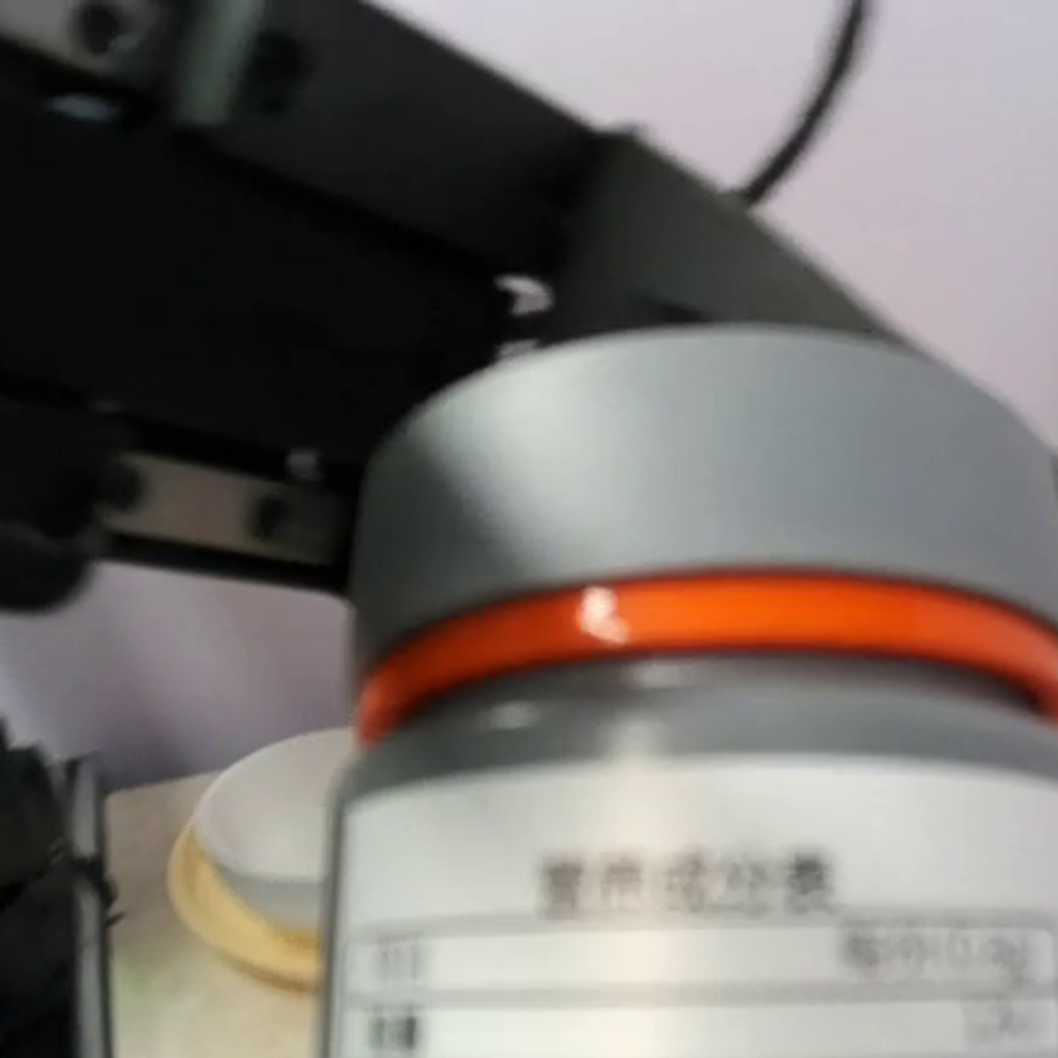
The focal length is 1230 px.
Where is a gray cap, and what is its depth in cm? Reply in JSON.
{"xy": [698, 449], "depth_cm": 6.4}
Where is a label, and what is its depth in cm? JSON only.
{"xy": [783, 957], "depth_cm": 5.4}
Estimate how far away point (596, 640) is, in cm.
6.2
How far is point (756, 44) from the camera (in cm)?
71.0
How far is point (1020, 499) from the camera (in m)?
0.074
